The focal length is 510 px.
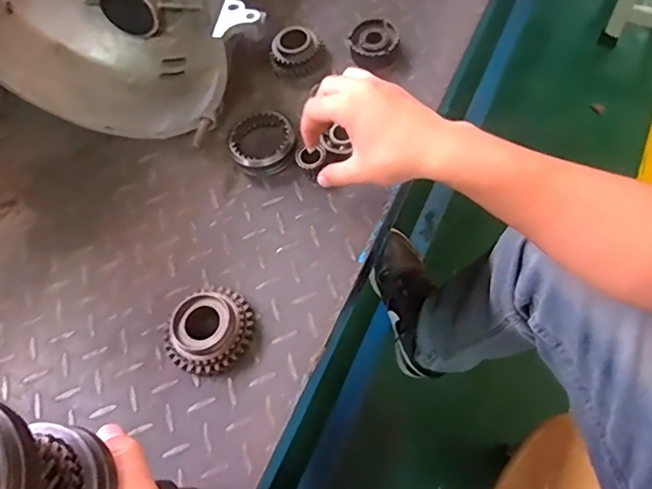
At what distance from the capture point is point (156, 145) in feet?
1.873

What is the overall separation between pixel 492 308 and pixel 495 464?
22.85 inches

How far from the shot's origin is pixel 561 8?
4.450 feet

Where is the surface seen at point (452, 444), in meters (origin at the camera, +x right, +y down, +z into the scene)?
(0.254, 0.399, 1.004)

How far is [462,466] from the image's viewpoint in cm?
100.0

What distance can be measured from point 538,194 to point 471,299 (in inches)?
9.38

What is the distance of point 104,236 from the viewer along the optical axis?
1.751ft

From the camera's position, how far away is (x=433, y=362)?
766mm

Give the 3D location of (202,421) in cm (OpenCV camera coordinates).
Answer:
(-10.3, 14.8, 43.7)

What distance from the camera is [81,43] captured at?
60.0 cm

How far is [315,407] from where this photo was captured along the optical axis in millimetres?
894

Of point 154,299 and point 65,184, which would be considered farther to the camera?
point 65,184

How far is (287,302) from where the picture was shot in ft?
1.550

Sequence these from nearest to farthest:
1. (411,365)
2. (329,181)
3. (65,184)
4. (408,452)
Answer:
1. (329,181)
2. (65,184)
3. (411,365)
4. (408,452)

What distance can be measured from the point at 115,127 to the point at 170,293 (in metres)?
0.214

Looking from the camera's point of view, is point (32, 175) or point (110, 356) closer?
point (110, 356)

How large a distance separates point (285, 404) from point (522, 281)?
251 mm

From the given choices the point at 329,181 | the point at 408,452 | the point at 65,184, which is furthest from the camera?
the point at 408,452

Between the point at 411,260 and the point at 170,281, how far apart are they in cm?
47.9

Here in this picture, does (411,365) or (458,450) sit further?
(458,450)

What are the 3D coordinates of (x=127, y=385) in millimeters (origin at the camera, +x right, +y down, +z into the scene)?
(-172, 123, 460)

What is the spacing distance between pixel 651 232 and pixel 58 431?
386mm

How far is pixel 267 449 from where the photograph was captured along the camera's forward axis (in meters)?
0.416
